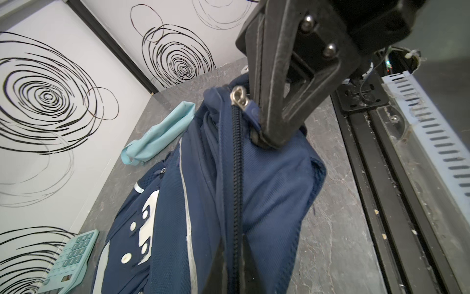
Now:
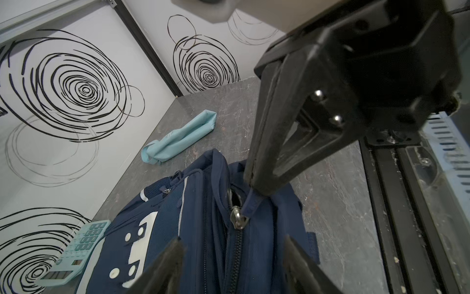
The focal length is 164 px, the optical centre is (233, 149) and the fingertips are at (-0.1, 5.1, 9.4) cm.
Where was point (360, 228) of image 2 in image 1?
[343, 190]
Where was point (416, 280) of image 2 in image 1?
[394, 225]
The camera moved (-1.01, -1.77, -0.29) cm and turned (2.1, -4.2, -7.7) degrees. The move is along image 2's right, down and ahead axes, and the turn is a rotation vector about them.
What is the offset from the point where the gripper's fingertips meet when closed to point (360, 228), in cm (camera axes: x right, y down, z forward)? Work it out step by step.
Same point in image 1: (343, 190)
Lens distortion: small, but non-square pixels can throw off triangulation
Estimated depth ~ 24.3 cm
Right of the camera ~ 19.0 cm
Down from the camera ~ 11.0 cm
From the fingertips = (right, down, depth) - fingertips = (19.0, 11.0, 24.3) - (-0.1, 5.1, 9.4) = (19.1, 5.9, 14.9) cm
Between the fingers? no
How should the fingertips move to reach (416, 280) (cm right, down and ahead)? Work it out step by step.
Same point in image 1: (394, 225)
Lens distortion: small, but non-square pixels can throw off triangulation
Estimated depth ~ 19.5 cm
Right of the camera ~ 21.9 cm
Down from the camera ~ 14.5 cm
From the fingertips = (right, down, depth) - fingertips = (21.9, 14.5, 19.5) - (-0.1, 5.1, 9.4) = (22.0, 9.4, 10.1) cm
Between the fingers? no
